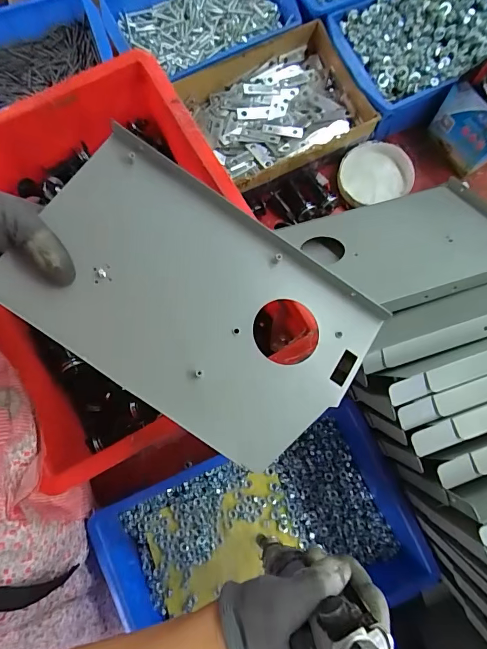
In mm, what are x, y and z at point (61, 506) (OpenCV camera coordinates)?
(-174, 175, 363)

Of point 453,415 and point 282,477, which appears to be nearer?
point 453,415

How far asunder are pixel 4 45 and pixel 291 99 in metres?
0.448

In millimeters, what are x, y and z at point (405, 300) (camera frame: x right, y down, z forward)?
(175, -24, 432)

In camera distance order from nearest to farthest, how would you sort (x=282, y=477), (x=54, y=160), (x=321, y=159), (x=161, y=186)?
(x=161, y=186) → (x=282, y=477) → (x=54, y=160) → (x=321, y=159)

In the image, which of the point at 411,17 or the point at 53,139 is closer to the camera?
the point at 53,139

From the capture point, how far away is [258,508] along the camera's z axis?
17.27 inches

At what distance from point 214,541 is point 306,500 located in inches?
4.48

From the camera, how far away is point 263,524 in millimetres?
435

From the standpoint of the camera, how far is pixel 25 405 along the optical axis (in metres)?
0.325

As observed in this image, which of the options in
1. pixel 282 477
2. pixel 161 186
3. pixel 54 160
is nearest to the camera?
pixel 161 186

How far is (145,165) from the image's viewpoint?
1.058ft

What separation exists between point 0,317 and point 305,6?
1.931ft

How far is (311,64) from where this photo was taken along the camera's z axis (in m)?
0.606

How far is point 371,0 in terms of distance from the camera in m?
0.578

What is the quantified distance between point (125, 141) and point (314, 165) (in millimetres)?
331

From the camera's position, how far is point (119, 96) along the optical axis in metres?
0.483

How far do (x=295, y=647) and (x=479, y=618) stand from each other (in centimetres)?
18.9

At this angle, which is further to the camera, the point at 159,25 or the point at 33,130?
the point at 159,25

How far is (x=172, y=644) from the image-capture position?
27.1cm

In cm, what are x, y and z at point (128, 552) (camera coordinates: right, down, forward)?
(-12.8, 25.5, 42.2)

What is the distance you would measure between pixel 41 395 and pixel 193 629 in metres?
0.288

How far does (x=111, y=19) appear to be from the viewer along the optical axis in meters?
0.584
